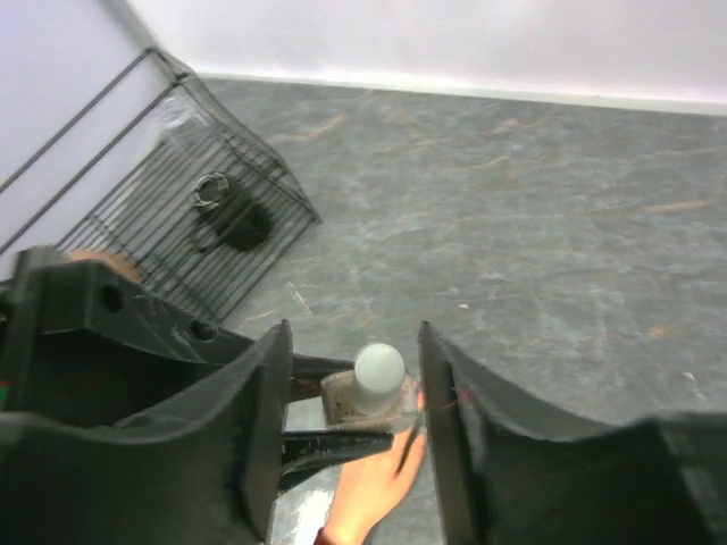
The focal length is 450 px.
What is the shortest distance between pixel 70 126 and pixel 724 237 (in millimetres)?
983

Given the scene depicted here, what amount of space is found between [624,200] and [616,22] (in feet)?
0.762

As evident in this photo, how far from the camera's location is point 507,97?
0.702 m

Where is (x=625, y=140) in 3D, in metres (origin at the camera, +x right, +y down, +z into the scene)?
(0.381, -0.193, 0.635)

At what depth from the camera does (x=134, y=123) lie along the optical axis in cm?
84.4

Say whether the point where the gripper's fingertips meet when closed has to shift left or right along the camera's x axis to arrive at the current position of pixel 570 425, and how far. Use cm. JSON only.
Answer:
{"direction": "right", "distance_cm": 3.5}

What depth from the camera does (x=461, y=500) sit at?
0.292 ft

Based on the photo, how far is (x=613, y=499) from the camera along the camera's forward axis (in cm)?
4.2

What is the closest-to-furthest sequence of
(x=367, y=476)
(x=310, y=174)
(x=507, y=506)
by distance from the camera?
(x=507, y=506), (x=367, y=476), (x=310, y=174)

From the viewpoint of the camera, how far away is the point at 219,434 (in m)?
0.073

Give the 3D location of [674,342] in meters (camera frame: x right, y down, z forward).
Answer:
(0.375, 0.083, 0.527)

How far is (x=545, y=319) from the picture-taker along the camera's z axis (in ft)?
1.855

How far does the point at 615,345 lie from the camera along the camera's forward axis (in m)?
0.538

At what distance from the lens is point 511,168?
65.4 cm

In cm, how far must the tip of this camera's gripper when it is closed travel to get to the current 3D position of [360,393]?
2.0

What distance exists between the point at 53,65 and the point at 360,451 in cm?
81.7

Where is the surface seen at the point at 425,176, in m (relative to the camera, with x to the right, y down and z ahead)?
(0.098, -0.148, 0.678)

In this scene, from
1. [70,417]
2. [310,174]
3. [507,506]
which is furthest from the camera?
[310,174]

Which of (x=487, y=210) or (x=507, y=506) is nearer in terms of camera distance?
(x=507, y=506)

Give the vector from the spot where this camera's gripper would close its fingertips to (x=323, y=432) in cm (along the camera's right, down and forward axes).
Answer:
(-1.2, 3.7, 1.1)

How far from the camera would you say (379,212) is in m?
0.670

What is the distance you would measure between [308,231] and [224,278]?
148mm

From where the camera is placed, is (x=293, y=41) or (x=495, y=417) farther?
(x=293, y=41)

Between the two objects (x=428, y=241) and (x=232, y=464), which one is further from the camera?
(x=428, y=241)

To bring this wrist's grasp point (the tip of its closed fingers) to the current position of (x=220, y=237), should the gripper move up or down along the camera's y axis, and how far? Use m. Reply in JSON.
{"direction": "up", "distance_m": 0.071}

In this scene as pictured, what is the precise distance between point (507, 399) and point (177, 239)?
0.723 metres

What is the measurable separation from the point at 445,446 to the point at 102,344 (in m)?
0.092
